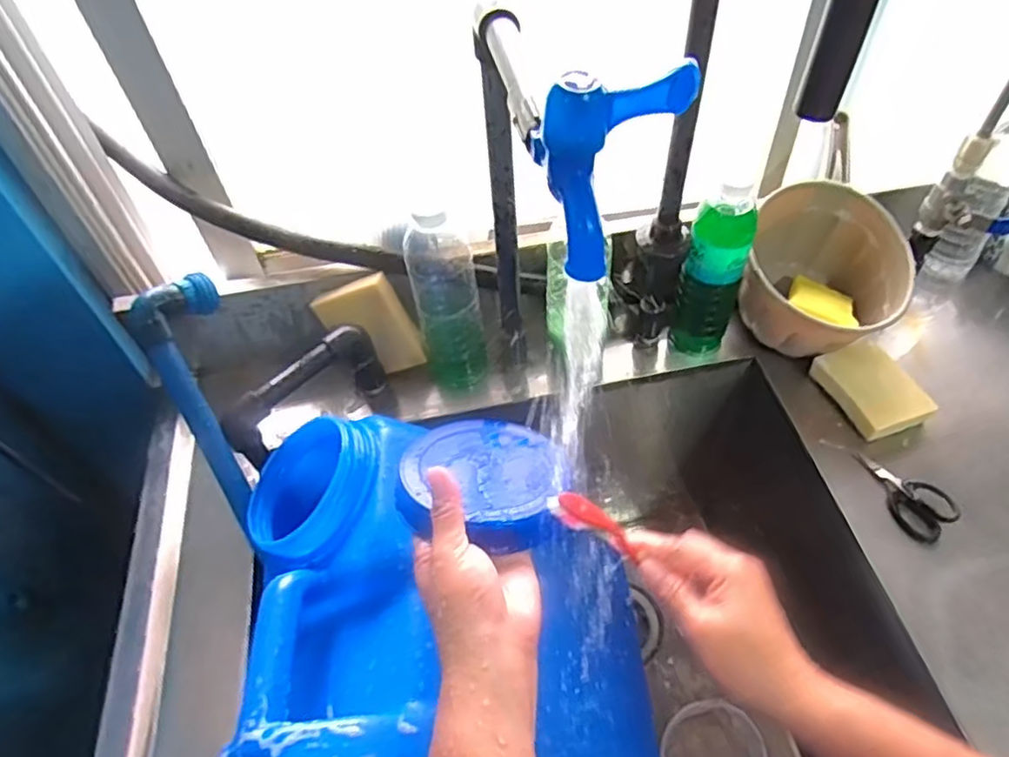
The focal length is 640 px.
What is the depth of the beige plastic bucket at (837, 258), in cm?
67.3
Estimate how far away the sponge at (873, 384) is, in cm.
64.3
